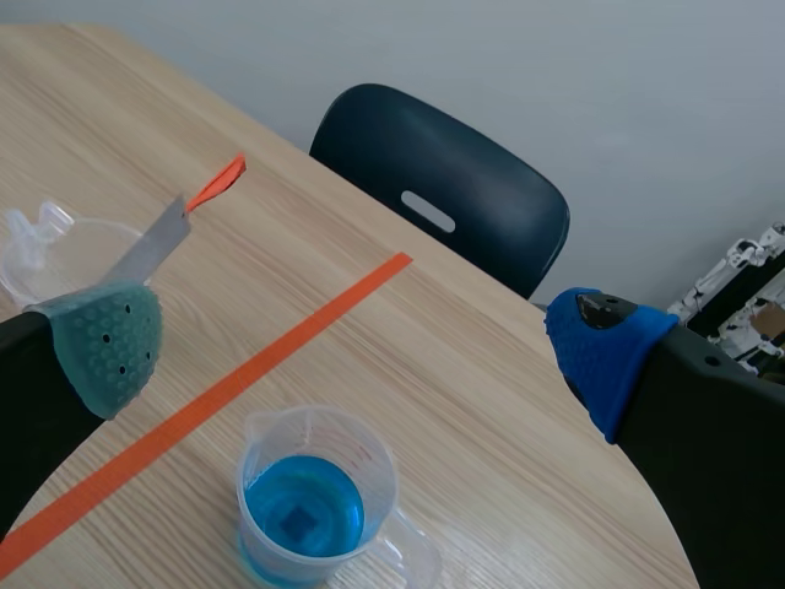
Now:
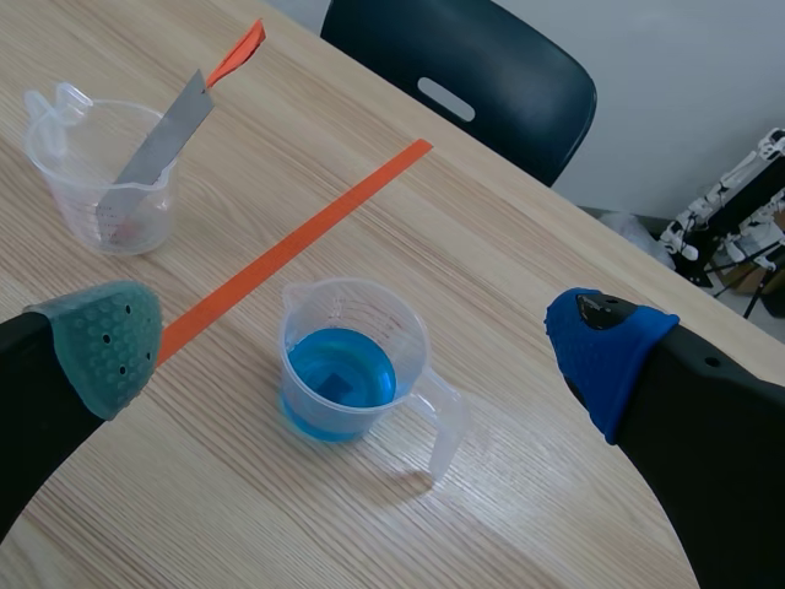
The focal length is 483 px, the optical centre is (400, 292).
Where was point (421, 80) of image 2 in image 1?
[404, 193]
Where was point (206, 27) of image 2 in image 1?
[200, 145]
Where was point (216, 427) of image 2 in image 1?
[163, 571]
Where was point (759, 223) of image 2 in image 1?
[737, 327]
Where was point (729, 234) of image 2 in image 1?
[709, 337]
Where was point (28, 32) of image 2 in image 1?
[29, 148]
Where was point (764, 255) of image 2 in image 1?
[746, 359]
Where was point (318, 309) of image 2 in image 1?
[284, 438]
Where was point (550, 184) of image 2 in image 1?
[527, 297]
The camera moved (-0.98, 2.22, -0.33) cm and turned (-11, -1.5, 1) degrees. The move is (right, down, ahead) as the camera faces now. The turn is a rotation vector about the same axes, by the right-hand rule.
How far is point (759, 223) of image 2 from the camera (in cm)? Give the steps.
In image 1: (737, 327)
Lens distortion: small
With the camera's turn undone = (737, 327) rotated by (11, 1.5, -1) degrees = (758, 228)
Shift in y = 228 - 223 = 5 px, too small to triangulate
Estimated depth: about 174.8 cm
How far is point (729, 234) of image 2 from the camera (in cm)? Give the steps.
In image 1: (709, 337)
Lens distortion: small
With the camera's turn undone = (709, 337) rotated by (11, 1.5, -1) degrees = (728, 238)
Shift in y = 238 - 234 = 4 px, too small to triangulate
Estimated depth: about 177.1 cm
